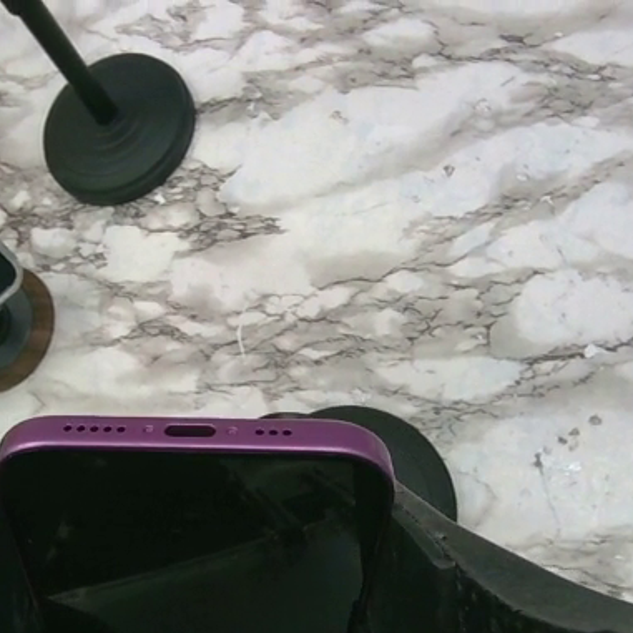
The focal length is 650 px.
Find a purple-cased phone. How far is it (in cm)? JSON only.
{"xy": [221, 436], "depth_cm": 11.4}
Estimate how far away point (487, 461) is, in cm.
34.7
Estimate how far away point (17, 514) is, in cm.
12.4
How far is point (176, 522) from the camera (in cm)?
12.5
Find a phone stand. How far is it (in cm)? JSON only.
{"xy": [122, 120], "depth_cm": 43.9}
